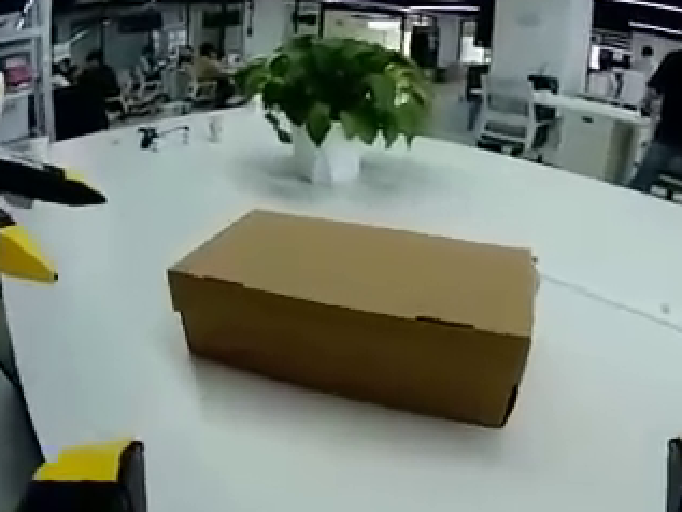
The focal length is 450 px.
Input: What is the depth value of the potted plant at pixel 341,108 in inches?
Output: roughly 31.1 inches
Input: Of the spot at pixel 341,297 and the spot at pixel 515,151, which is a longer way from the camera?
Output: the spot at pixel 515,151
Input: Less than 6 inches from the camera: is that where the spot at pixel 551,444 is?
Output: nope
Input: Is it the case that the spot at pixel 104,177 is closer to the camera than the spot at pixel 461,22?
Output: yep
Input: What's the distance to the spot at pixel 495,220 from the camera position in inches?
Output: roughly 28.5 inches
